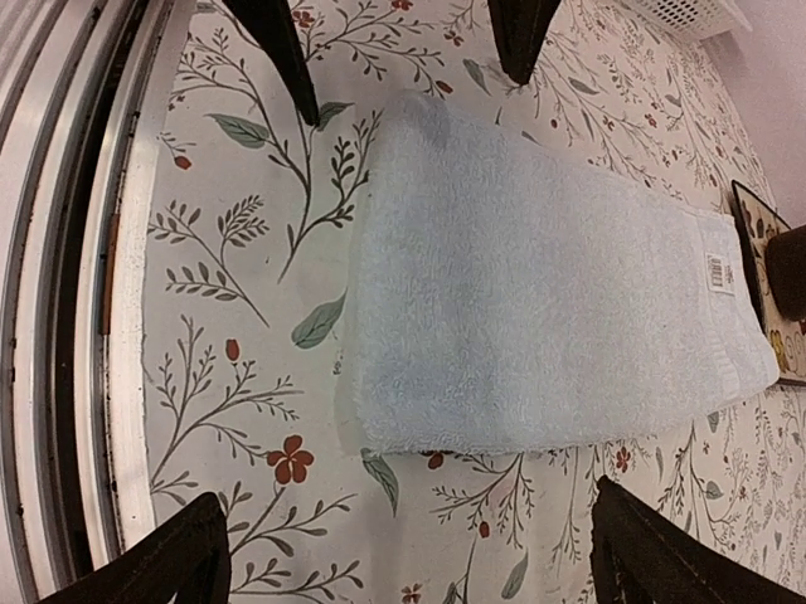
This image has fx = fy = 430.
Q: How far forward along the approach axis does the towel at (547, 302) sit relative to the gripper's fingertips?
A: Approx. 4.8 in
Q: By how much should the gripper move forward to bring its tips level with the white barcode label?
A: Approx. 7.9 in
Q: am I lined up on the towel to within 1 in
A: No
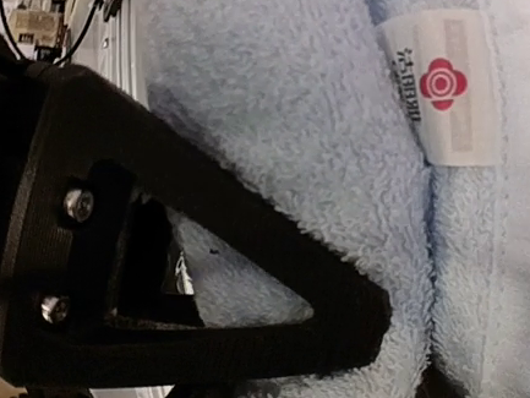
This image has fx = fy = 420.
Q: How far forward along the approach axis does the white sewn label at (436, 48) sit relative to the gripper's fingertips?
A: Approx. 0.6 in
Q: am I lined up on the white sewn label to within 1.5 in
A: No
